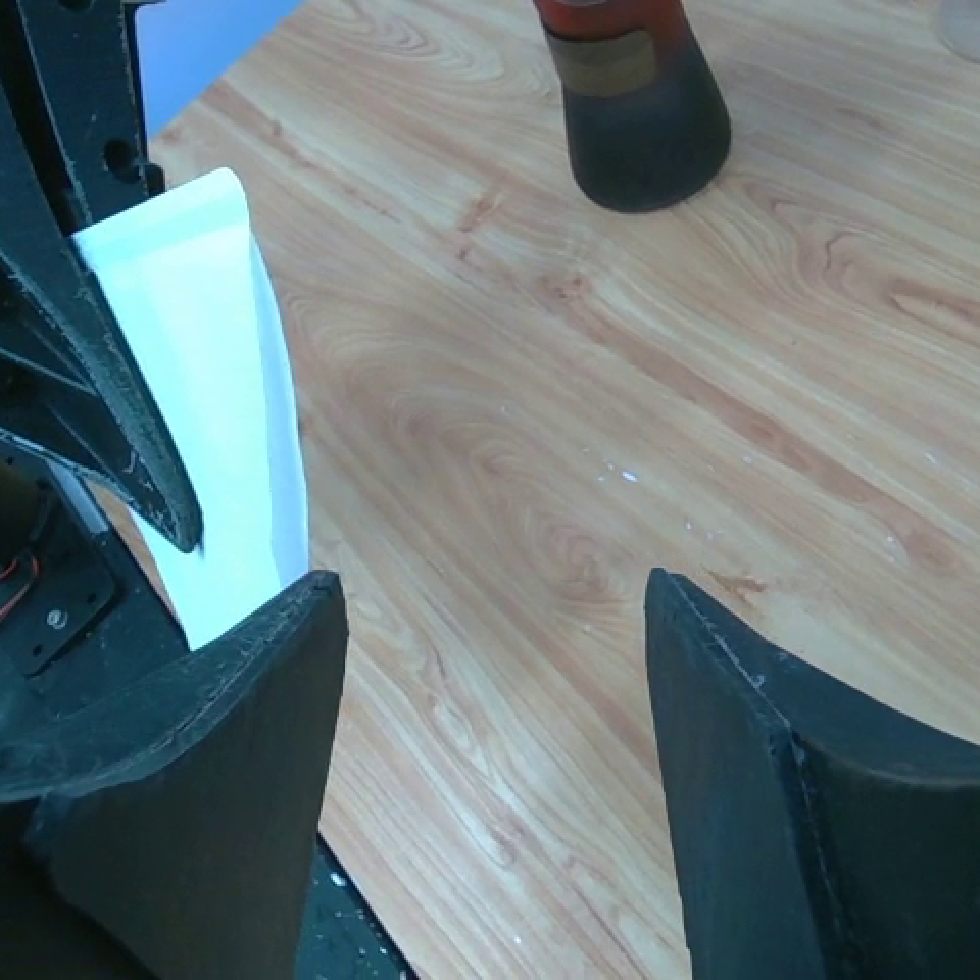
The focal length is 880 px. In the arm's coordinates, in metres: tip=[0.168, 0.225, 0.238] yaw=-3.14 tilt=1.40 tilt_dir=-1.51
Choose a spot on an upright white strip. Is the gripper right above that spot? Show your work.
Upright white strip: at (219, 390)
Going straight down, the gripper lands at: (675, 809)
Offset right in the image: about -0.048 m
Offset up in the image: about 0.045 m
Image right, in the arm's axes = (cos(yaw), sin(yaw)) = (cos(-3.14), sin(-3.14)) = (-1.000, -0.002)
Image up, in the arm's axes = (-sin(yaw), cos(yaw)) = (0.002, -1.000)
Move = offset right * image right + offset up * image up = -0.048 * (-1.000, -0.002) + 0.045 * (0.002, -1.000) = (0.048, -0.045) m
Target = tip + move = (0.168, 0.225) + (0.048, -0.045) = (0.216, 0.180) m
Length of the move = sqrt(0.048^2 + (-0.045)^2) = 0.066 m
Lined up (within 0.02 m)? 0.066 >= 0.02, so no
